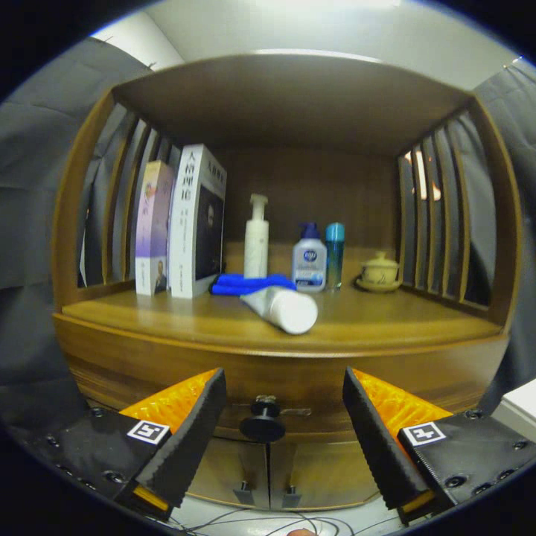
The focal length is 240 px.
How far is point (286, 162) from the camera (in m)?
0.515
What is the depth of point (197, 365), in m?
0.180
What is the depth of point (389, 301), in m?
0.364
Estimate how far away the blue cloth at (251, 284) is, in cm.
38.0
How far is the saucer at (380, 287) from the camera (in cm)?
45.8
